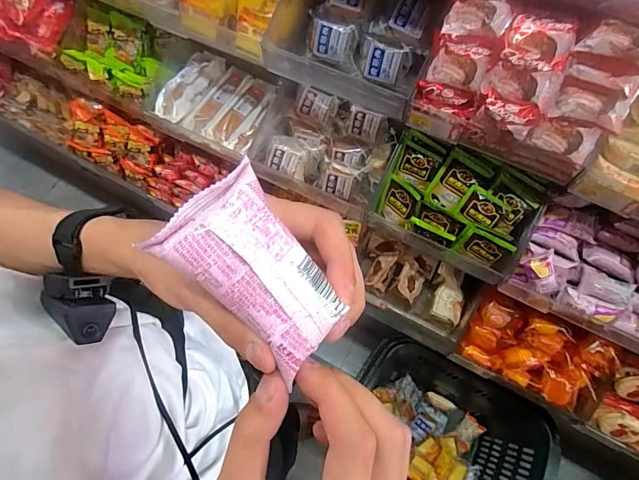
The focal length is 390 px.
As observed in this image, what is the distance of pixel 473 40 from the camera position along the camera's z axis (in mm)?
620

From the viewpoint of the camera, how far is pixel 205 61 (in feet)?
3.347

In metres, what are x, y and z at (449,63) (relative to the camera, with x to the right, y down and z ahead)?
(0.215, -0.291, 0.648)

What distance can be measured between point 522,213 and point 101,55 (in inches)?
43.86

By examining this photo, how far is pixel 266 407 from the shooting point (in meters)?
0.184

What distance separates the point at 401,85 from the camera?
2.742 feet

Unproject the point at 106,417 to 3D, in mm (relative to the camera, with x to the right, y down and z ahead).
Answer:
(-168, 141, 310)

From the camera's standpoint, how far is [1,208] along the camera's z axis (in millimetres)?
324

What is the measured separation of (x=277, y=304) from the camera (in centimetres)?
17.1

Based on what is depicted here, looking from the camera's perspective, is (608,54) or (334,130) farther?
(334,130)

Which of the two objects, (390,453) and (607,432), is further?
(607,432)

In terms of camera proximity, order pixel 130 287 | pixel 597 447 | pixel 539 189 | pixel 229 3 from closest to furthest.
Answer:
pixel 130 287
pixel 539 189
pixel 229 3
pixel 597 447

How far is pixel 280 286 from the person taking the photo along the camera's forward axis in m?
0.171

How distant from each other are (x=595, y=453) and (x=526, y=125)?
133.4cm

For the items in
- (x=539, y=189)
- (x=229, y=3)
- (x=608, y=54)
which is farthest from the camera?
(x=229, y=3)

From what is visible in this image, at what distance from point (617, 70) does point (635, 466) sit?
4.450 ft

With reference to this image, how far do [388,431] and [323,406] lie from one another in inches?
1.32

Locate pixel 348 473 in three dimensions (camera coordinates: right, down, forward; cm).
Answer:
(1.2, 10.1, 16.9)

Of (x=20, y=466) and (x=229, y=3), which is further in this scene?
(x=229, y=3)

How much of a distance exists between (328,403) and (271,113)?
0.915m

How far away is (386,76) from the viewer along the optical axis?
32.19 inches

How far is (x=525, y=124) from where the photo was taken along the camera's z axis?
0.609 m

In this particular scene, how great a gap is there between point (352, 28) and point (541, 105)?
42.7 centimetres
